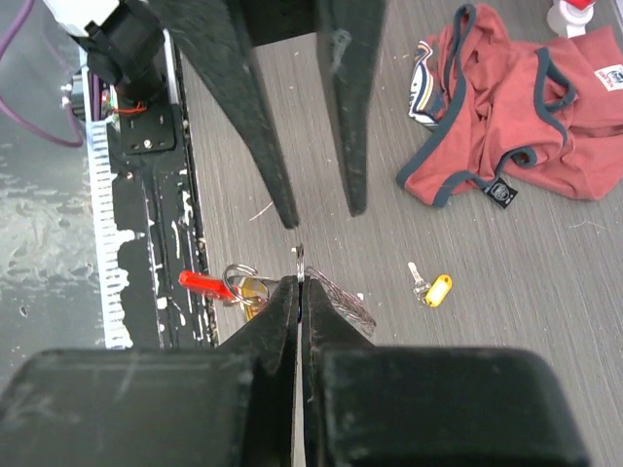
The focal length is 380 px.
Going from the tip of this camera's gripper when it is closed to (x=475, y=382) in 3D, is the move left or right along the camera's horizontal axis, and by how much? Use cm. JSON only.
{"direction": "right", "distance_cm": 1.7}

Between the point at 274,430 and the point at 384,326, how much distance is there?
0.459 m

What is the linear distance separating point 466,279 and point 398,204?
0.138 m

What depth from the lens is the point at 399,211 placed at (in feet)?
1.741

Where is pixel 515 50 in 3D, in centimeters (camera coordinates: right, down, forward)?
(29.7, -26.7, 53.7)

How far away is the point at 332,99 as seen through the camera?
0.126m

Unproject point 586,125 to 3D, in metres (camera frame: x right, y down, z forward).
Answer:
(0.403, -0.161, 0.543)

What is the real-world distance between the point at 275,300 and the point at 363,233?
0.418 metres

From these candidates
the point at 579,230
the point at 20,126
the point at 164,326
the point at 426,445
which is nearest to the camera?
the point at 426,445

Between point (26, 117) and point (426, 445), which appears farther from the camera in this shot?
point (26, 117)

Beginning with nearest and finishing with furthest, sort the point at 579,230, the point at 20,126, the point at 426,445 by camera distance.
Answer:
the point at 426,445 → the point at 20,126 → the point at 579,230

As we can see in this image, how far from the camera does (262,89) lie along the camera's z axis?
0.116 m

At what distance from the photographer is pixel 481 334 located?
509 mm

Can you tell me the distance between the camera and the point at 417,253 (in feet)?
1.713

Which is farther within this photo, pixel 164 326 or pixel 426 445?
pixel 164 326

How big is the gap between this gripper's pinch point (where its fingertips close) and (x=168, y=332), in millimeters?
384

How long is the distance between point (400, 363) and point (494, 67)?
0.615m

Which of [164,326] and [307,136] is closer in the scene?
[164,326]

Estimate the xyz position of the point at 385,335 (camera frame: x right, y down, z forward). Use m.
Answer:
(0.104, 0.127, 0.499)

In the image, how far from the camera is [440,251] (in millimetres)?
525

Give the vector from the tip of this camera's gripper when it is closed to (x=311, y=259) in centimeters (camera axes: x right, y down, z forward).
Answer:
(1.0, 1.1, 36.0)

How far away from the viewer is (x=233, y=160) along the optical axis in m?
0.527

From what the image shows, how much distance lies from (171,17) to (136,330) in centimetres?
45.2

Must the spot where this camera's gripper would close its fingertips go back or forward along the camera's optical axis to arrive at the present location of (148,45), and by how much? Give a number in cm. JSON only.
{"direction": "forward", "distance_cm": 27.4}

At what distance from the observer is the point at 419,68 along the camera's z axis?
0.555 m

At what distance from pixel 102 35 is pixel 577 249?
655 millimetres

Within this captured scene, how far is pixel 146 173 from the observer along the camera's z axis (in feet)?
1.680
